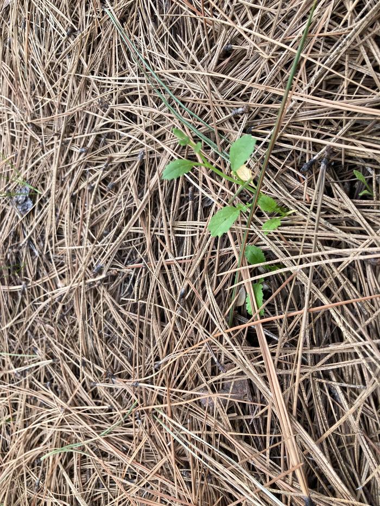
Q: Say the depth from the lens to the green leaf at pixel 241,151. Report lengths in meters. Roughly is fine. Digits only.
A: 0.24
